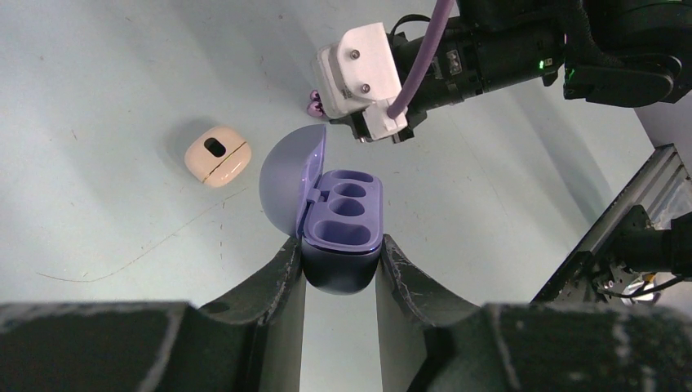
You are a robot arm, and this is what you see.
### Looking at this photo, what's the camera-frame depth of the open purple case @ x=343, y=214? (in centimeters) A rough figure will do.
13 cm or so.

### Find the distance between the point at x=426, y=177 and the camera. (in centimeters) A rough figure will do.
The depth is 42 cm.

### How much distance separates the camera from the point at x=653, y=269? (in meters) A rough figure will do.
0.52 m or so.

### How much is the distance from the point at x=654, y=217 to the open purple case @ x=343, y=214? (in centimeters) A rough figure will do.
My estimate is 74 cm.

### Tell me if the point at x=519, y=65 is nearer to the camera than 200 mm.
No

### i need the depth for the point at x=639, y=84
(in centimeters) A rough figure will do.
Roughly 21 cm from the viewpoint.

